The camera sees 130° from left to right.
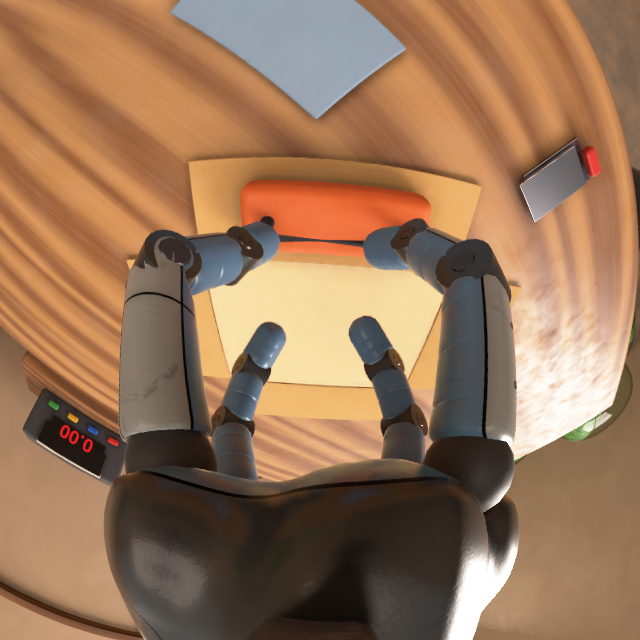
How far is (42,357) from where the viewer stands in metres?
0.357

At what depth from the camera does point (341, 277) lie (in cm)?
23.7

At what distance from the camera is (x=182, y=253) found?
6.6 centimetres

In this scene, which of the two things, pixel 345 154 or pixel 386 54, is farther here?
pixel 345 154

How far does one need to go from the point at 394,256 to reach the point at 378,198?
0.271 feet

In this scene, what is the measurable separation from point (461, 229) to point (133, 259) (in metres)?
0.292

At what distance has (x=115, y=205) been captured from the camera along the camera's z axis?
0.190 metres

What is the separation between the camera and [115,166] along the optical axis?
16.6 cm

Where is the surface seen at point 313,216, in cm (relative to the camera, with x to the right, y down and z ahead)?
(-0.4, -6.7, 17.4)

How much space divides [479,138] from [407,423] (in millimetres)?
197

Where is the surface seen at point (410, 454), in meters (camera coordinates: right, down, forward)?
(0.037, 0.055, 0.102)

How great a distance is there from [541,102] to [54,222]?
459mm

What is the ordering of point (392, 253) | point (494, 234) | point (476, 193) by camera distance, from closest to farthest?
point (392, 253), point (476, 193), point (494, 234)

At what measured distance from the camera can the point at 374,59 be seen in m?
0.119

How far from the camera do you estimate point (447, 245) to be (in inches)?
2.98

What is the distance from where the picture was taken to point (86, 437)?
78.9 centimetres

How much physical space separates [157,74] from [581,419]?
0.987 m

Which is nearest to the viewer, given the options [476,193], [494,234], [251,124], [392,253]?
[392,253]

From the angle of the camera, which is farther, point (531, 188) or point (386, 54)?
point (531, 188)

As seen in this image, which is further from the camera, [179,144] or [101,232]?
[101,232]

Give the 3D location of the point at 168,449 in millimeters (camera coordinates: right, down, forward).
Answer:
(-26, 22, 40)

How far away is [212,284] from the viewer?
0.268ft

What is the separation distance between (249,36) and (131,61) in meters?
0.095
